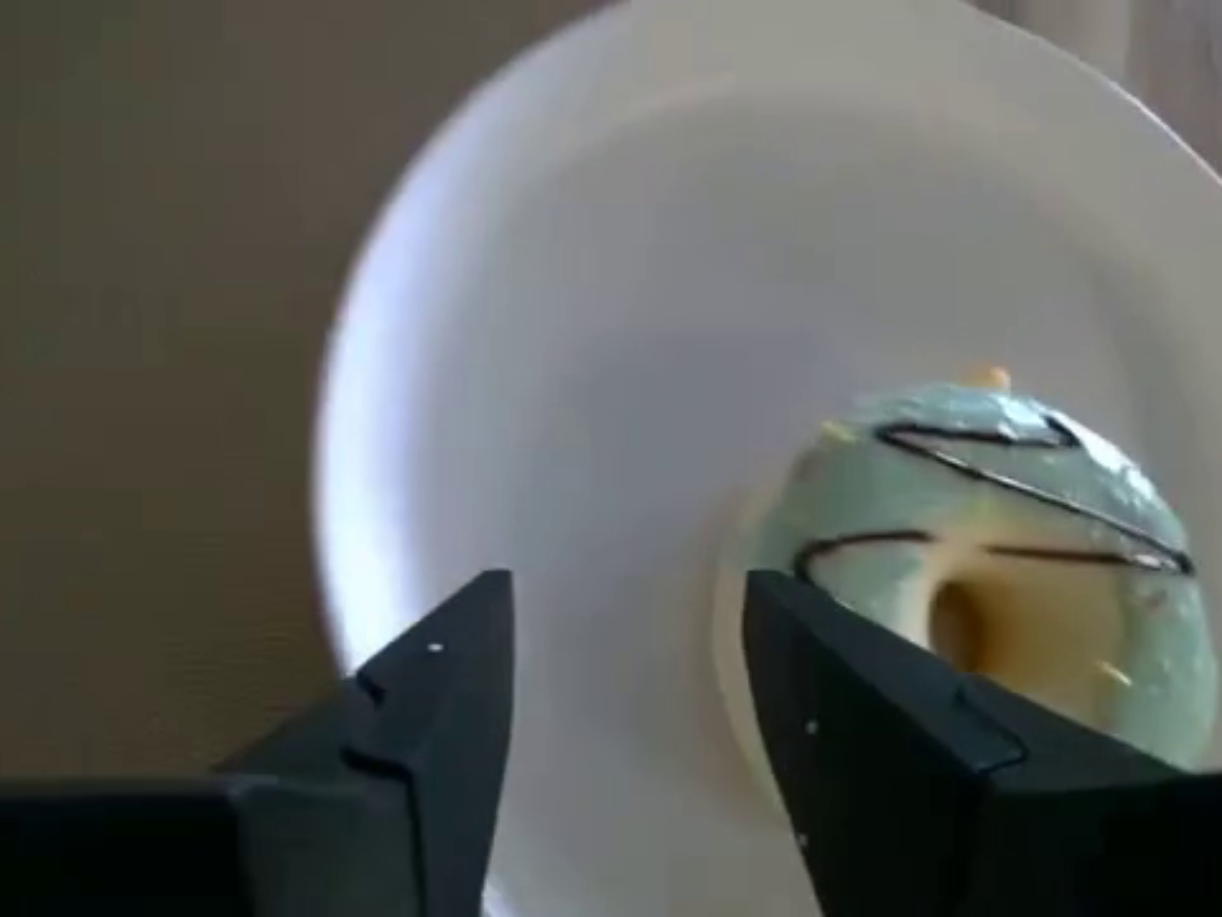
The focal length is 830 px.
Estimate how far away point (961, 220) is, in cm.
16.9
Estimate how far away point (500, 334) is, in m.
0.15
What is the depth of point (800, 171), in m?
0.17
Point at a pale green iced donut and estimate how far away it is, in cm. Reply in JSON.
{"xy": [971, 518], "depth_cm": 12.2}
